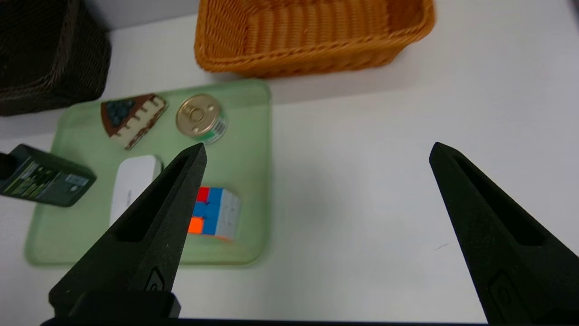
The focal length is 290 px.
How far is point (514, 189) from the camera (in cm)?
32.7
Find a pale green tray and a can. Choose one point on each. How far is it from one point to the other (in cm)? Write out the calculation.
Pale green tray: at (67, 229), depth ~ 43.6 cm
Can: at (201, 121), depth ~ 40.3 cm
Offset in the image plane ~ 26.5 cm
Depth offset = 43.6 - 40.3 = 3.3 cm
Distance = sqrt(offset in the image plane**2 + depth offset**2) = sqrt(26.5**2 + 3.3**2) = 26.7 cm
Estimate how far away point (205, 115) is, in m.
0.405
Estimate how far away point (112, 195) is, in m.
0.400
